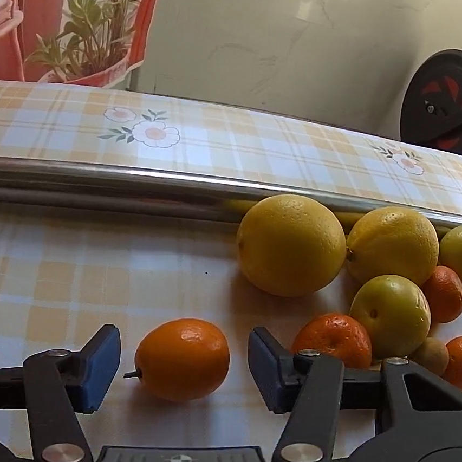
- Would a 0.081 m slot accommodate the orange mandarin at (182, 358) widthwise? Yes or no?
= yes
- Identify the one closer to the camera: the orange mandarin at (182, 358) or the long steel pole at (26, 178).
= orange mandarin
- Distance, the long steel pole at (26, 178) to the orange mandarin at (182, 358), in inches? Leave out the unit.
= 6
